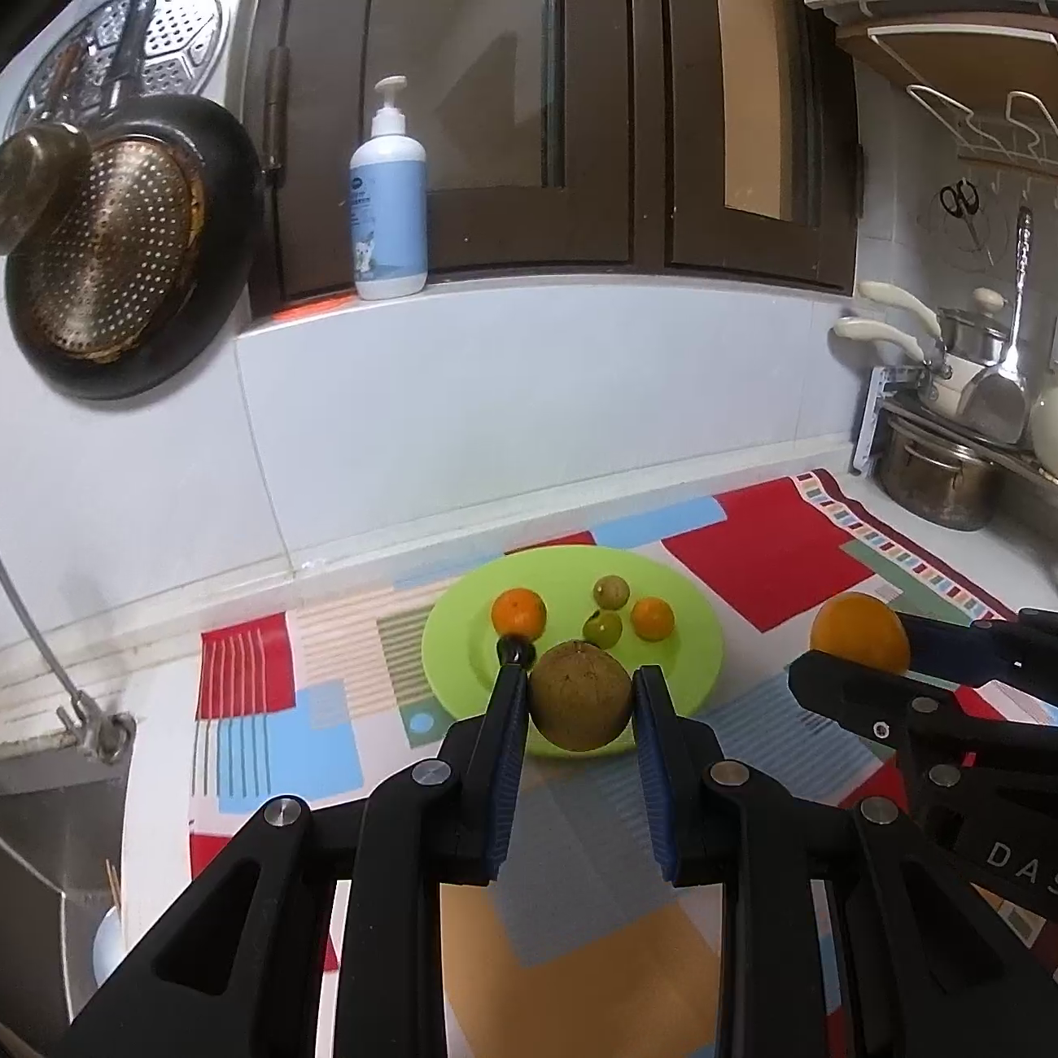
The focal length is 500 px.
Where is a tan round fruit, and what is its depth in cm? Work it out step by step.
Position in the image: (578, 681)
Edge pixels: (580, 641), (580, 751)
Size in pixels = 751 − 641 = 110 px
Actual size ≈ 2.6 cm
Depth = focal length × actual size ÷ size in pixels = 500 × 2.6 ÷ 110 = 11.8 cm
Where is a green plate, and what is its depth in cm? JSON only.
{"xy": [461, 662], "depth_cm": 34.2}
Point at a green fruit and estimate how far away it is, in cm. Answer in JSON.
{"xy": [601, 630], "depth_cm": 35.5}
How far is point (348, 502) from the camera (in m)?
0.381
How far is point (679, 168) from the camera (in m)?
0.407
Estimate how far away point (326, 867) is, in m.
0.063
